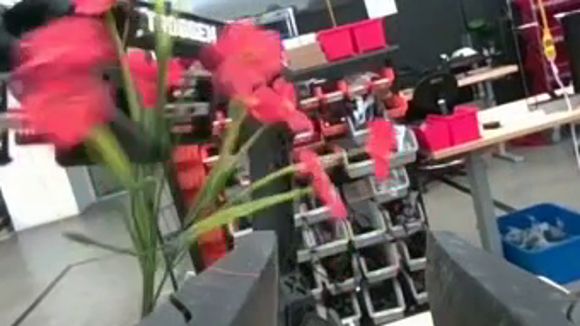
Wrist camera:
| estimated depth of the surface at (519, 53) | 468.9 cm. |
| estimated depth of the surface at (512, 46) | 472.1 cm. |
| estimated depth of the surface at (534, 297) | 7.5 cm. |
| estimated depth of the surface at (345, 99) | 222.6 cm. |
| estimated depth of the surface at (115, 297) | 376.0 cm. |
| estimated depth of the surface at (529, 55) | 455.5 cm. |
